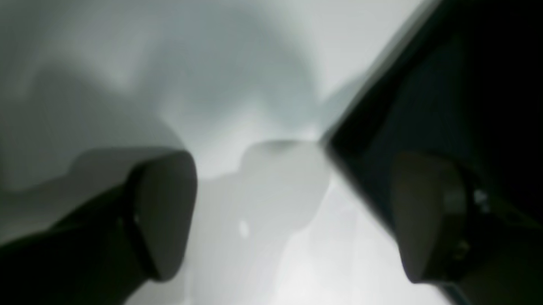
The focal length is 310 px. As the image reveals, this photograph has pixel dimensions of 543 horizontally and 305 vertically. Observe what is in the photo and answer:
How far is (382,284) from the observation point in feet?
0.480

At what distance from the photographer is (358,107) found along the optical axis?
0.143 meters

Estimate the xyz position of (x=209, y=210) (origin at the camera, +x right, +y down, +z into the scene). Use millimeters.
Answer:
(-24, 23, 122)

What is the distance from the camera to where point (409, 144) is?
15.2 cm

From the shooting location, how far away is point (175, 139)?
11.9 cm

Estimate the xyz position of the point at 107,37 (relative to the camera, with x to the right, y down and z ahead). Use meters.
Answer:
(-0.055, -0.039, 0.113)

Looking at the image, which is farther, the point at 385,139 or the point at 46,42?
the point at 385,139

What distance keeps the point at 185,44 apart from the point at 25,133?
60 mm

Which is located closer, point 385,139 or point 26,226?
point 26,226

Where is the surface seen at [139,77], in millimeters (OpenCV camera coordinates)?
(-47, -26, 116)

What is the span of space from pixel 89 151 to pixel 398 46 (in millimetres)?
141

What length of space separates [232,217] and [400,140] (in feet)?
0.296

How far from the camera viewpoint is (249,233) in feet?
0.415

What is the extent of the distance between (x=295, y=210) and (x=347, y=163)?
1.32 inches

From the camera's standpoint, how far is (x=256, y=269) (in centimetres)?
12.7

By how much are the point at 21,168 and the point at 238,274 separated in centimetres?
8.2

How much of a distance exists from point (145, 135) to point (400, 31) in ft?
0.415

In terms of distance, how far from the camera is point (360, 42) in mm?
145

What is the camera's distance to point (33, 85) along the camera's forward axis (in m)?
0.106

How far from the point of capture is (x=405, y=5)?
153 mm
